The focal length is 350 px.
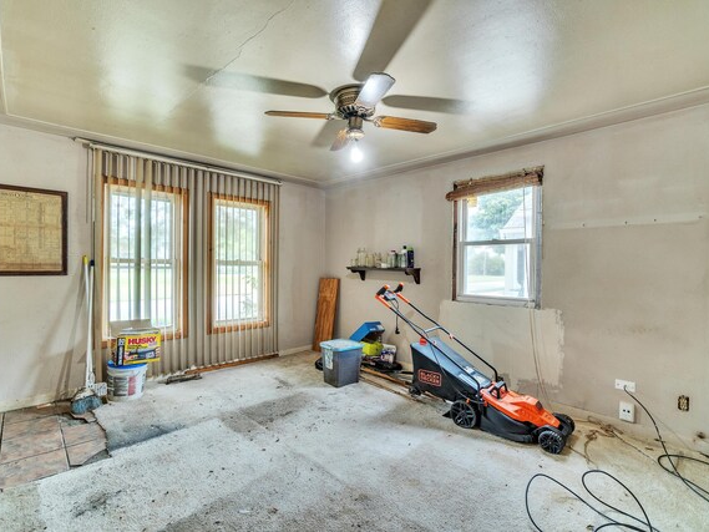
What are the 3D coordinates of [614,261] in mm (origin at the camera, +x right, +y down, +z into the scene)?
(2222, -43, 3094)

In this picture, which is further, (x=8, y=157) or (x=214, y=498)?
(x=8, y=157)

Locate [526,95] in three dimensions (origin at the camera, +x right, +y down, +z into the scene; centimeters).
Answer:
(123, -122, 258)

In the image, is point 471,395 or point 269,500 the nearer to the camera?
point 269,500

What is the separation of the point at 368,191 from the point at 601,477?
13.1ft

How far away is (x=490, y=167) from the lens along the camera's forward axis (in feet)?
12.7

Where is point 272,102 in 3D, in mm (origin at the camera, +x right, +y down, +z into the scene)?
(-632, -1249, 2696)

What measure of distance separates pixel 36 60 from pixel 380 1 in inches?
83.4

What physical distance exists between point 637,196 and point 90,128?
486 centimetres

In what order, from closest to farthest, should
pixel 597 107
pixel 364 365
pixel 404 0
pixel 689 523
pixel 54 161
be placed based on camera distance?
pixel 404 0 < pixel 689 523 < pixel 597 107 < pixel 54 161 < pixel 364 365

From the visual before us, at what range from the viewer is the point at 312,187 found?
5612mm

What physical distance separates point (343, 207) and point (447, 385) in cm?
320

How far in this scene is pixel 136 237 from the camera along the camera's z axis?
3836 millimetres

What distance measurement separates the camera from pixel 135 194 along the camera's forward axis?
12.6ft

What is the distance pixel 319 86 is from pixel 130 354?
3096 mm

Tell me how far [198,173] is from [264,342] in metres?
2.43

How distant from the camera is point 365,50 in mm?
2002

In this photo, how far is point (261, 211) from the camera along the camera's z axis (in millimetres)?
5043

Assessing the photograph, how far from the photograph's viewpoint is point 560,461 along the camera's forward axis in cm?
254

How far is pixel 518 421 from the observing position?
278 cm

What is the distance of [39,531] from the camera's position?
177 cm

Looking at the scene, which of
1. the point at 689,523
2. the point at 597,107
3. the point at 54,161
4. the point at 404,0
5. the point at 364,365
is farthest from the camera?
the point at 364,365

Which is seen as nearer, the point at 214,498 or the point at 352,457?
the point at 214,498
